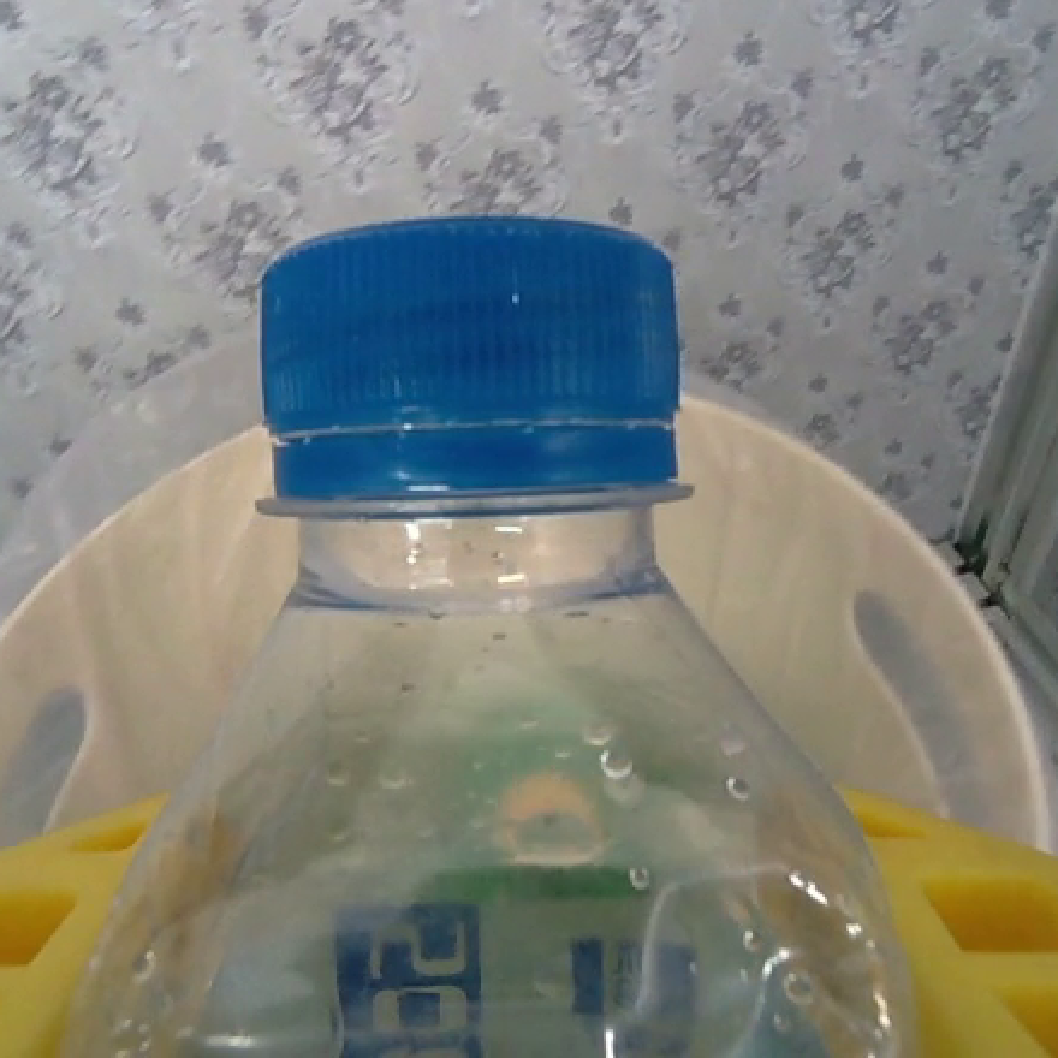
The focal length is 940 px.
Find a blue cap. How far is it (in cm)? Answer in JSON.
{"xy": [460, 354], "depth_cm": 7.6}
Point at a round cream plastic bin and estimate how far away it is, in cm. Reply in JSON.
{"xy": [85, 708], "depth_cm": 28.6}
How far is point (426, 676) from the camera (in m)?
0.075
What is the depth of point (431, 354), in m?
0.076
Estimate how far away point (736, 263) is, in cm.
47.3
